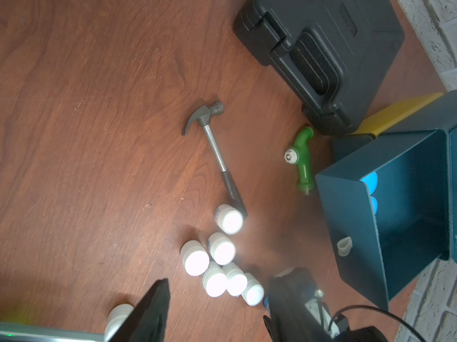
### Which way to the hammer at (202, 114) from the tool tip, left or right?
For the hammer at (202, 114), it's left.

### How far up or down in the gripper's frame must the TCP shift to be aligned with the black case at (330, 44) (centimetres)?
Move 11.9 cm up.

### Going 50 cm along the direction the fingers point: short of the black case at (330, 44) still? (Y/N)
N

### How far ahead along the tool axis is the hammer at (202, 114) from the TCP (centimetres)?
About 19.9 cm along the axis.

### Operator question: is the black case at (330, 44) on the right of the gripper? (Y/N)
Y

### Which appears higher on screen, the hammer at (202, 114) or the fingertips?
The hammer at (202, 114) is higher in the image.

